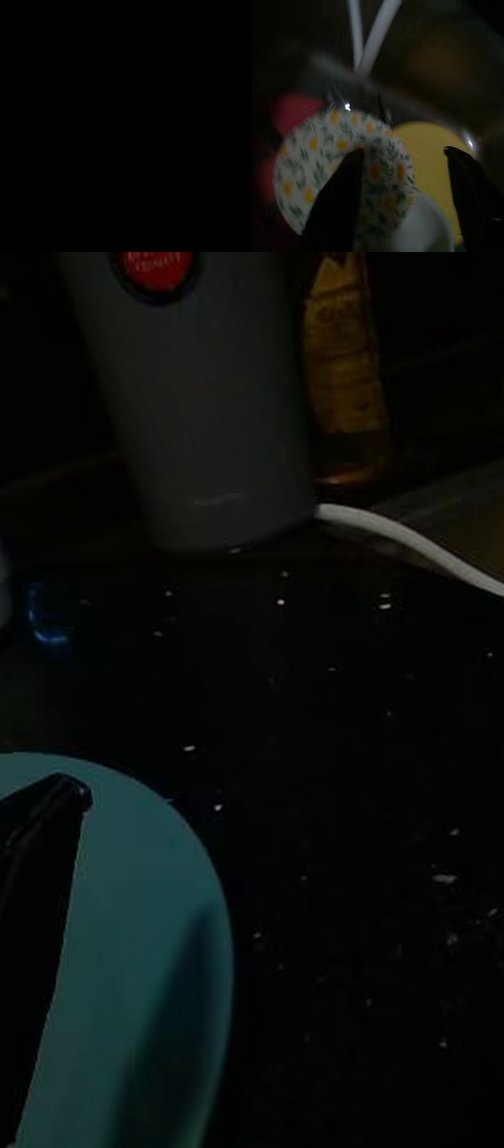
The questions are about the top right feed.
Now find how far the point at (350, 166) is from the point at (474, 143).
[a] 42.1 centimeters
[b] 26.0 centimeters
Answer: a
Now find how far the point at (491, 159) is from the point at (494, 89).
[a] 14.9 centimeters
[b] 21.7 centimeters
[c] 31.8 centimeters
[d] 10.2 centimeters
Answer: a
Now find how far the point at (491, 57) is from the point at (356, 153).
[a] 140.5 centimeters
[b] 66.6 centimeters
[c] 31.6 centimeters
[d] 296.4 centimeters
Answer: c
